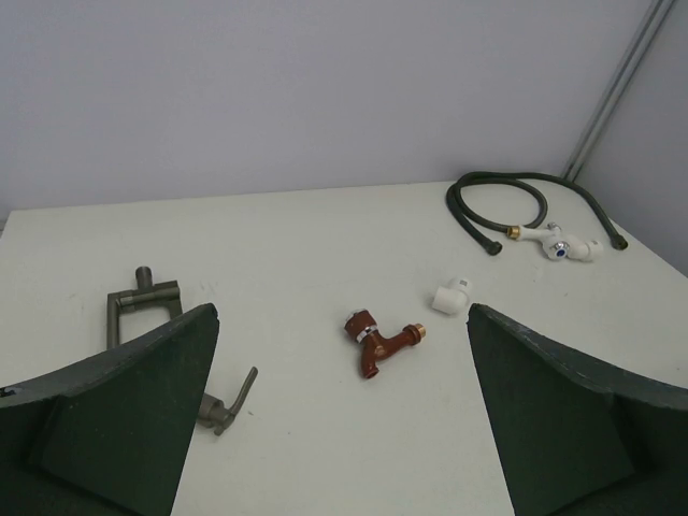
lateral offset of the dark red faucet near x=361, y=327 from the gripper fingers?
right by 2.0 cm
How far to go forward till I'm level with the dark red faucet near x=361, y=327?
roughly 19.0 cm
